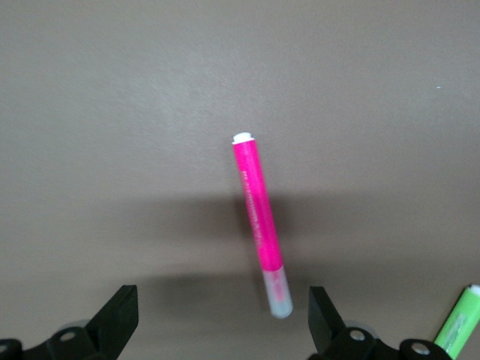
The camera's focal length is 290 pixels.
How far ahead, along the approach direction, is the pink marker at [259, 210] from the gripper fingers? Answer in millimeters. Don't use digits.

thirty-six millimetres

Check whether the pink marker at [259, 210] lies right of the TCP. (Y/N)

Y

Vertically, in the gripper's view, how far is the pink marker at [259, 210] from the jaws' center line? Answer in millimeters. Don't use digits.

up: forty-one millimetres

